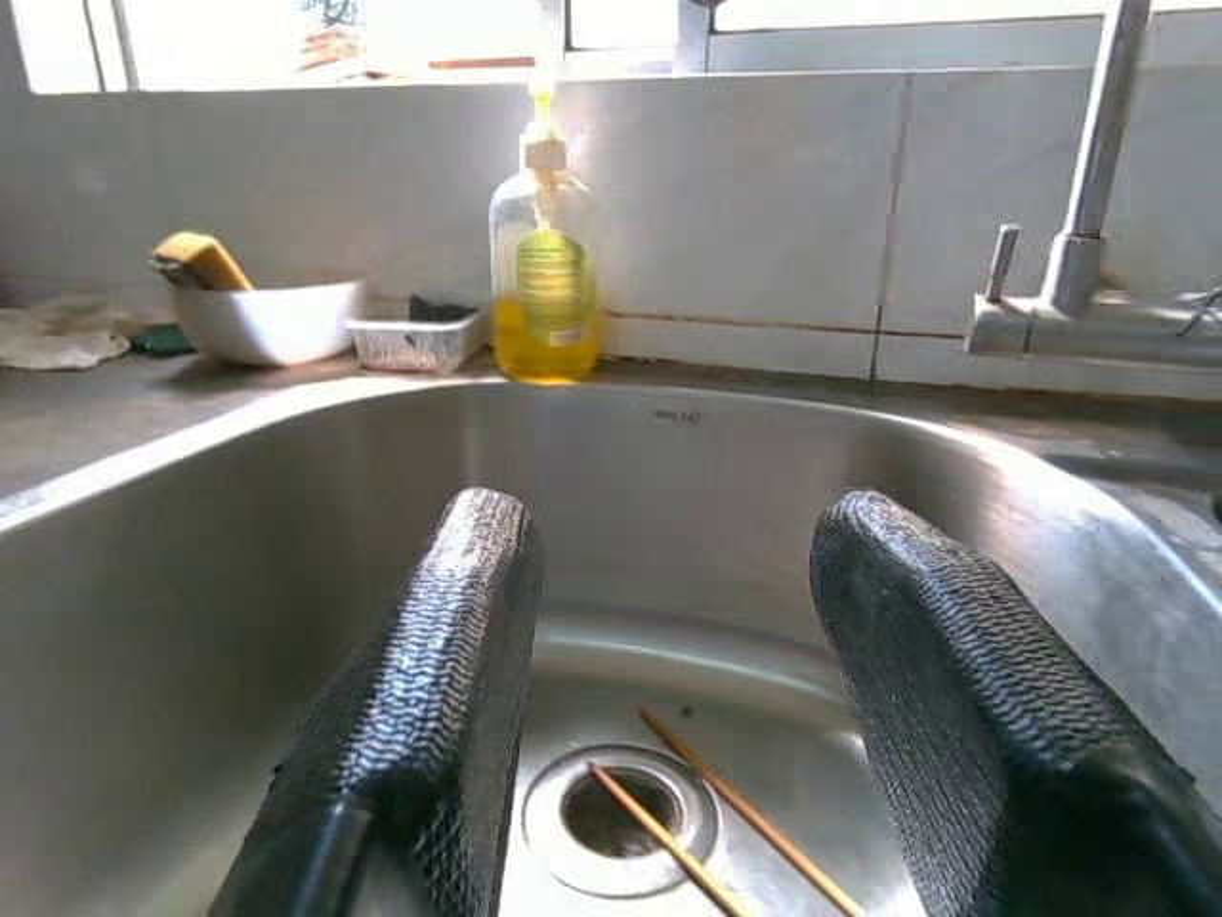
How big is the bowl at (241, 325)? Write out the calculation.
True span ≈ 10.7 cm
Edges: (183, 328), (347, 322)
Apparent span = sqrt((347 - 183)^2 + (328 - 322)^2) = 164 px
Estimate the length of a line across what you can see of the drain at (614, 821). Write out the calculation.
True span ≈ 10.4 cm
Edges: (524, 821), (716, 821)
Apparent span = 716 - 524 = 192 px
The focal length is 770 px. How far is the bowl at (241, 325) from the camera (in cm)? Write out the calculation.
Distance = focal length * true span / apparent span = 770 * 10.7 / 164 = 50.2 cm
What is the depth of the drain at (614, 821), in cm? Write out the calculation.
Distance = focal length * true span / apparent span = 770 * 10.4 / 192 = 41.7 cm
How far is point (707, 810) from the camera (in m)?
0.423
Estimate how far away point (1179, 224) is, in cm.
42.9
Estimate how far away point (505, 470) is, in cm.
50.6
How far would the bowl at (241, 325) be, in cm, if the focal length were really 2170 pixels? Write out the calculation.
Distance = focal length * true span / apparent span = 2170 * 10.7 / 164 = 141.6 cm
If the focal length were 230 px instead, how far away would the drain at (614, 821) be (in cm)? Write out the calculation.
Distance = focal length * true span / apparent span = 230 * 10.4 / 192 = 12.5 cm
